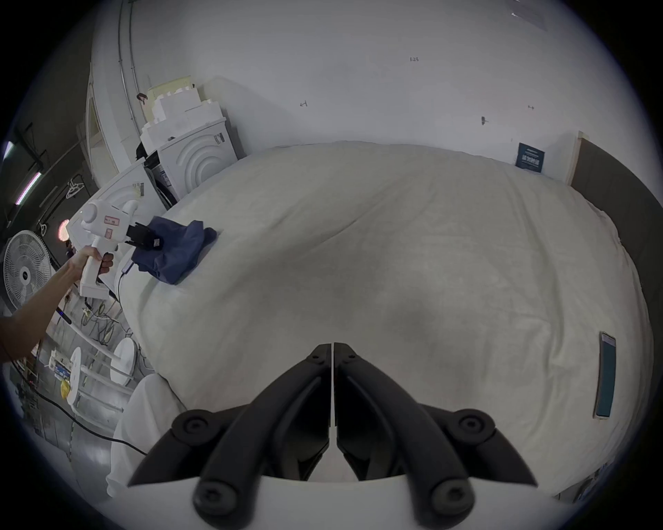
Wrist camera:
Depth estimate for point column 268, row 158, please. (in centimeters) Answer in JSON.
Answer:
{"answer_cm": 88.7}
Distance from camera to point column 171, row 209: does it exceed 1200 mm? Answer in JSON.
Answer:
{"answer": false}
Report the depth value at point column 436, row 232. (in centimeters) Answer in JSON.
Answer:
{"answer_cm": 32.2}
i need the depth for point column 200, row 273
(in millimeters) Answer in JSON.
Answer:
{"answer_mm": 356}
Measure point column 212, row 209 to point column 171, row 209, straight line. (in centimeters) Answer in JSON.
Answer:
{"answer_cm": 45.7}
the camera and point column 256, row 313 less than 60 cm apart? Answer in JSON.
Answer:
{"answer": true}
